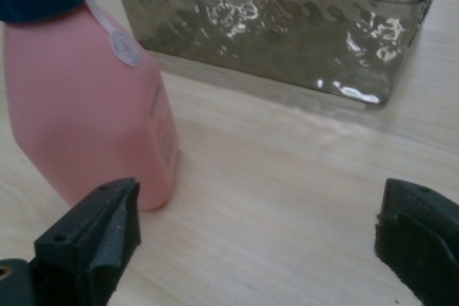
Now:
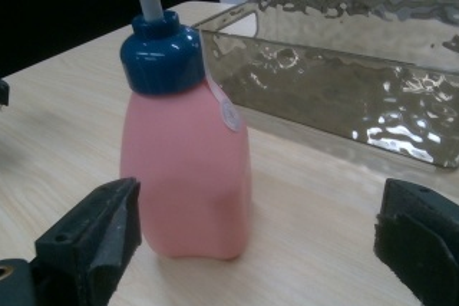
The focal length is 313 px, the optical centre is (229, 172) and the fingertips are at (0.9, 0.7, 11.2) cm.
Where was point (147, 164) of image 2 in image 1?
[33, 107]
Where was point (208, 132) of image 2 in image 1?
[98, 67]
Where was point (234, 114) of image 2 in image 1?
[132, 48]
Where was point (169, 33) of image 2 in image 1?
out of view
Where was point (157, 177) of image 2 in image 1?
[47, 121]
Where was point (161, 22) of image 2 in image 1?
out of view
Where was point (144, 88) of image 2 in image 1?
[9, 15]
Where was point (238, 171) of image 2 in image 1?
[143, 111]
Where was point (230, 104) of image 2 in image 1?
[126, 37]
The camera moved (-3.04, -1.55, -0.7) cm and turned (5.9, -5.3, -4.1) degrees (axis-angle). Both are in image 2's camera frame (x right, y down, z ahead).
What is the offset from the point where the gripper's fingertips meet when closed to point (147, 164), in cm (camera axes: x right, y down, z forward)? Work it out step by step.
In image 1: (33, 107)
Lens distortion: small
With the camera's turn undone = (33, 107) rotated by (-5.9, 5.3, 4.1) degrees = (78, 131)
Shift in x = 78 - 147 = -69 px
Pixels from centre = 78 - 229 = -151 px
Depth = (focal length · move right - pixels from centre · move ahead) / shift = (313 · (-3.04) - (-151) · (-0.7)) / (-69) = (-951.52 - 105.7) / (-69) = -1057.22 / (-69) = 15.3 cm
Right of the camera = (x - centre x) · depth / focal length = (147 - 229) · 15.3 / 313 = -4.0 cm
Down from the camera = (y - centre y) · depth / focal length = (164 - 172) · 15.3 / 313 = -0.4 cm
Offset = (right, down, depth) - fingertips = (-4.0, -0.4, 15.3) - (0.9, 0.7, 11.2) = (-4.9, -1.1, 4.1) cm
Between the fingers? no
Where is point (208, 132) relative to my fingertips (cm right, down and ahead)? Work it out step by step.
In image 1: (98, 67)
Lens distortion: small
With the camera's turn undone = (98, 67) rotated by (-5.9, 5.3, 4.1) degrees = (140, 97)
Shift in x = 140 - 208 = -68 px
Pixels from centre = 140 - 229 = -89 px
Depth = (focal length · move right - pixels from centre · move ahead) / shift = (313 · (-3.04) - (-89) · (-0.7)) / (-68) = (-951.52 - 62.3) / (-68) = -1013.82 / (-68) = 14.9 cm
Right of the camera = (x - centre x) · depth / focal length = (208 - 229) · 14.9 / 313 = -1.0 cm
Down from the camera = (y - centre y) · depth / focal length = (132 - 172) · 14.9 / 313 = -1.9 cm
Offset = (right, down, depth) - fingertips = (-1.0, -1.9, 14.9) - (0.9, 0.7, 11.2) = (-1.9, -2.6, 3.7) cm
Between the fingers? no
